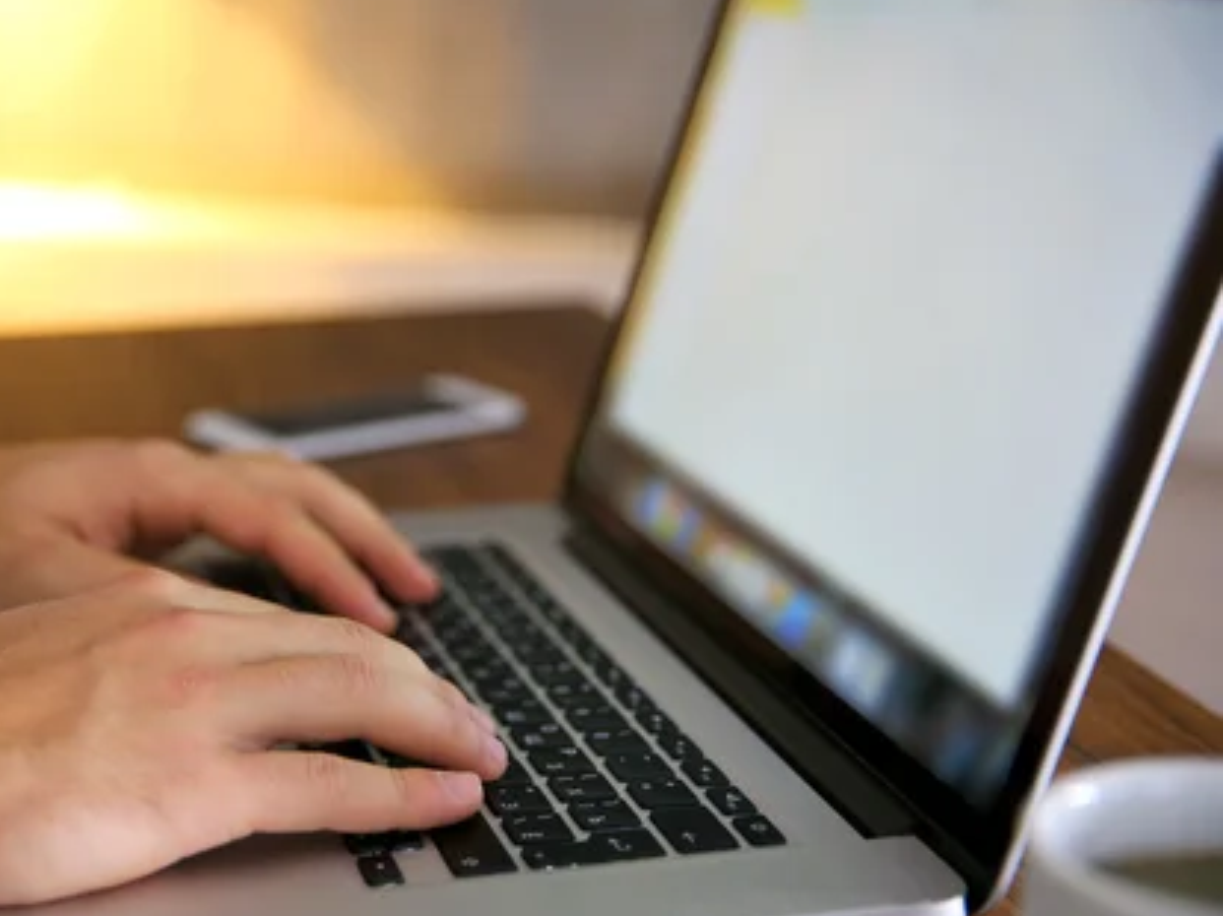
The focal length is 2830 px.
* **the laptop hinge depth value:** 78.3cm
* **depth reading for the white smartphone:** 109.2cm
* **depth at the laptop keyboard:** 75.0cm
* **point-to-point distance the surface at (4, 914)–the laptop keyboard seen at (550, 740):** 16.3cm
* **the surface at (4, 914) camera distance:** 66.5cm
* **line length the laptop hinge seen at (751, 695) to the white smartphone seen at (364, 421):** 33.7cm
